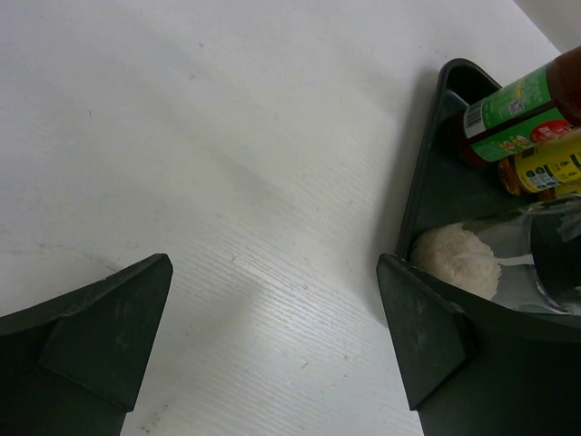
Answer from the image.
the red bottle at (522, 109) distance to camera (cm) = 25.3
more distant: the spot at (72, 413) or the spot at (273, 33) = spot at (273, 33)
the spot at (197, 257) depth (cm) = 19.3
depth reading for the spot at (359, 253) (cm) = 24.2
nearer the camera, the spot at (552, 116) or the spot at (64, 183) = spot at (64, 183)
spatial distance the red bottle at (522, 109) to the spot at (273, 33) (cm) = 18.7
